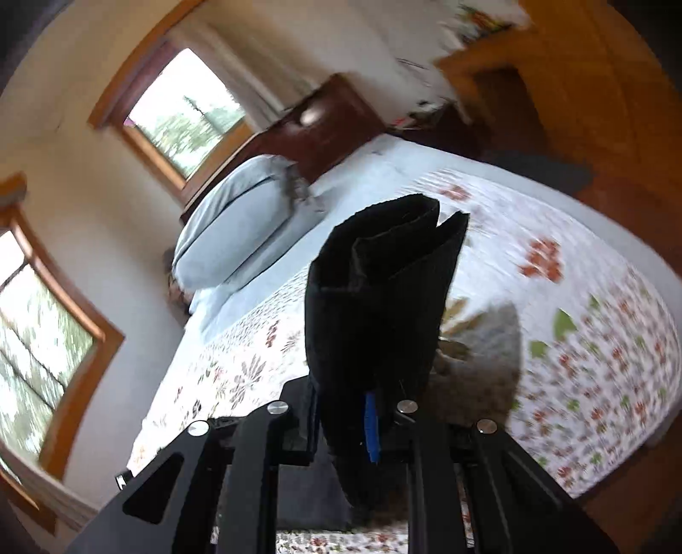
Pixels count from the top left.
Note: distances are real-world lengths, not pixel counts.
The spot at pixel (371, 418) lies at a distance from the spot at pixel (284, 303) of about 764mm.
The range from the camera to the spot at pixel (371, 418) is 70mm.
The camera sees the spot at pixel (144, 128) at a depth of 1661mm.
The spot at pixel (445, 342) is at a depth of 323mm.
